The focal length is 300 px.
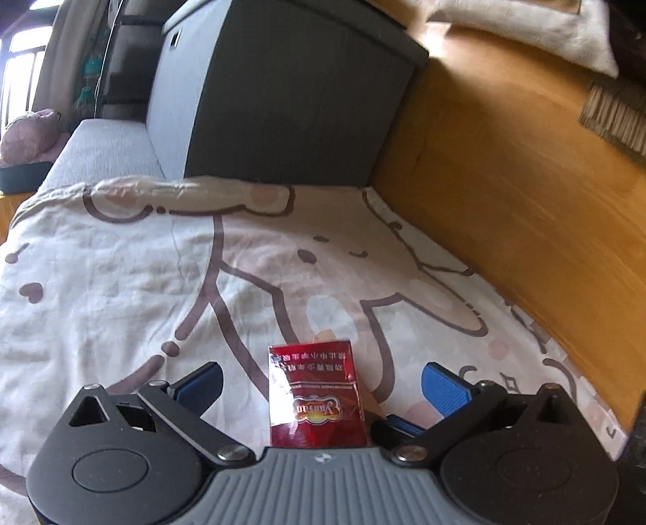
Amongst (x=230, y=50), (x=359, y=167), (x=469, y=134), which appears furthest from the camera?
(x=359, y=167)

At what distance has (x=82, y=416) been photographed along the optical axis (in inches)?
2.62

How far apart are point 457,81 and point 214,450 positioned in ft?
1.900

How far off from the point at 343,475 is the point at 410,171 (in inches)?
21.25

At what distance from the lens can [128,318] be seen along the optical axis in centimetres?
19.1

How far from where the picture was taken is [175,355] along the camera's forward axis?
0.609 ft

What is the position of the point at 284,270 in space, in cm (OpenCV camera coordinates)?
(-3.8, -2.4, 30.5)

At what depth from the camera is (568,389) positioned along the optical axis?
0.294 metres

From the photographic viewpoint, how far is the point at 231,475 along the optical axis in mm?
52

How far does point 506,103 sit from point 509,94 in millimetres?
18

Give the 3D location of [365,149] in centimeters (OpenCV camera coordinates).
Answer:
(7.9, -26.3, 49.9)

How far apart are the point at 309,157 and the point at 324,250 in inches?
7.25

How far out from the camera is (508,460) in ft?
0.166

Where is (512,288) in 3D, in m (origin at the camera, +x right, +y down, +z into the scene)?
(0.295, -0.010, 0.401)

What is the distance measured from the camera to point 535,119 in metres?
0.308

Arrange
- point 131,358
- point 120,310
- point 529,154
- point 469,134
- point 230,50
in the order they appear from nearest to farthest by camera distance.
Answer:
point 131,358, point 120,310, point 230,50, point 529,154, point 469,134

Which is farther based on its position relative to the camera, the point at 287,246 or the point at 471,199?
the point at 471,199

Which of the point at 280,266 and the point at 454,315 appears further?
the point at 454,315

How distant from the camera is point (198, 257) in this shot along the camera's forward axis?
27.7cm

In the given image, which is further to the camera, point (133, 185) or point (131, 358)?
point (133, 185)

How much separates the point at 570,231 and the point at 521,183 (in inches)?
4.10

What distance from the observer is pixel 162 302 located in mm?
217

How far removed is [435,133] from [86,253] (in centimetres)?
53.6
